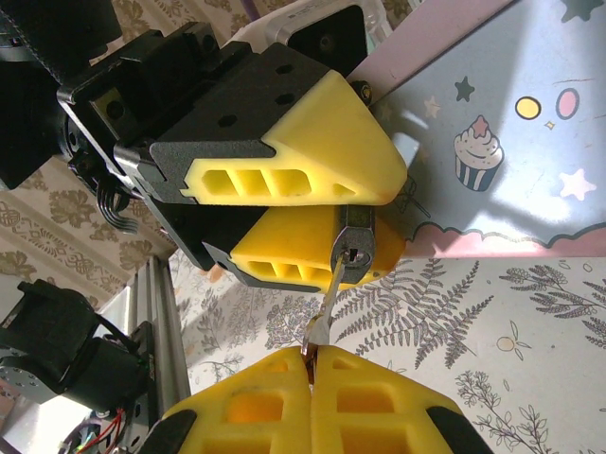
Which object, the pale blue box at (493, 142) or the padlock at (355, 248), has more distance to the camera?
It's the padlock.
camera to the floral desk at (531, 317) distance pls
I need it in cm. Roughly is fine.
Close to 19 cm.
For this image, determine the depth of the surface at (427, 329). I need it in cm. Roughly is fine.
It's about 23 cm away.
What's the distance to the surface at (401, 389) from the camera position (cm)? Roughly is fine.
It's about 7 cm away.
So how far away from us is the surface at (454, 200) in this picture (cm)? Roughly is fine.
It's roughly 10 cm from the lens.
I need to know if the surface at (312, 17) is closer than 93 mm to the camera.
No.
